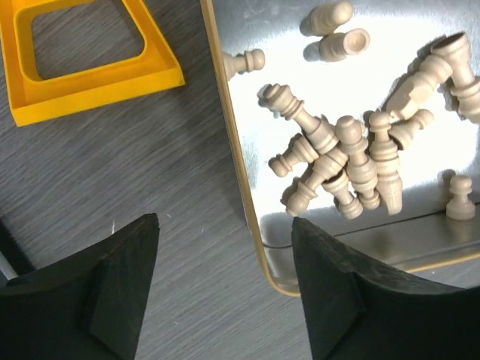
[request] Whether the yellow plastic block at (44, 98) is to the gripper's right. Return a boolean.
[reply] false
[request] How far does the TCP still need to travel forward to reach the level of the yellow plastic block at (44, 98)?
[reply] 0.066 metres
